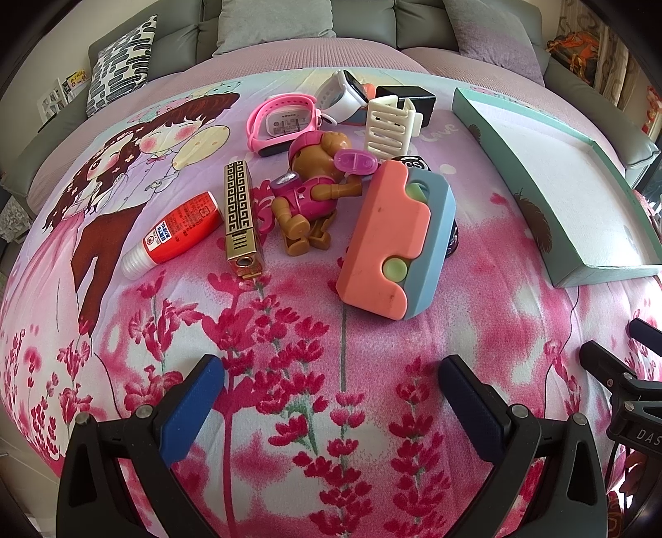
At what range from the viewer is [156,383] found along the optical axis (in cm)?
9.9

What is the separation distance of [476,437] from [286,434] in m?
0.073

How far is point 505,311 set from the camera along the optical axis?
0.110 metres

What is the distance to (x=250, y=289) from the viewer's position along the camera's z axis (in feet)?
0.407

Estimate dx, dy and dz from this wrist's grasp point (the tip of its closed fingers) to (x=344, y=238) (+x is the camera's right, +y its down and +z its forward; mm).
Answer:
(8, -61, 8)

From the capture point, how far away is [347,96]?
16.6 centimetres

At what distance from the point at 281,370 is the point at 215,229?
96 mm

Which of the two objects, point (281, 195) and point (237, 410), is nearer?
point (237, 410)

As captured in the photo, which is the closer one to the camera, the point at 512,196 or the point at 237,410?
the point at 237,410

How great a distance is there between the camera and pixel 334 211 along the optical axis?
0.454 ft

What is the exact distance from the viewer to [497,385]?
0.094 m

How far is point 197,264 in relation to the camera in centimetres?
13.2

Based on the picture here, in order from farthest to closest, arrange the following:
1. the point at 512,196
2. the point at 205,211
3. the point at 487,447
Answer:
the point at 512,196
the point at 205,211
the point at 487,447

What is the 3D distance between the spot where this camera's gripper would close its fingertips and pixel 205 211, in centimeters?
10.7

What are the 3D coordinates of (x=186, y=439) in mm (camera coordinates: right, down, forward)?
(-49, 53, 65)

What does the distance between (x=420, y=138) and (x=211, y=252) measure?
19.4 cm

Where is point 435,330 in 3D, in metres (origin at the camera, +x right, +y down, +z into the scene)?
(0.049, 0.021, 0.110)

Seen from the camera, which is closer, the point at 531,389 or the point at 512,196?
the point at 531,389

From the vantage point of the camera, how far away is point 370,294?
0.336 feet

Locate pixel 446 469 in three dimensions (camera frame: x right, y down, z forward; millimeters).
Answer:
(49, 77, 78)

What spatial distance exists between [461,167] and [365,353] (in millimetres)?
165

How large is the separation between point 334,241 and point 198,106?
0.987 ft

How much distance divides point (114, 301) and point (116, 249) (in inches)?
1.87

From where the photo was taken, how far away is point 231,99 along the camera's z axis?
0.243 meters

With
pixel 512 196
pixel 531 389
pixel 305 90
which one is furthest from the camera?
pixel 305 90

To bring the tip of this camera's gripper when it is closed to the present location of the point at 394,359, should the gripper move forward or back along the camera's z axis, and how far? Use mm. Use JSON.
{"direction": "back", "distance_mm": 26}

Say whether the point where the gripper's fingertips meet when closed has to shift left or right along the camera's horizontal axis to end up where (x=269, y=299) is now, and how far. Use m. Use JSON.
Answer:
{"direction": "left", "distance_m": 0.029}
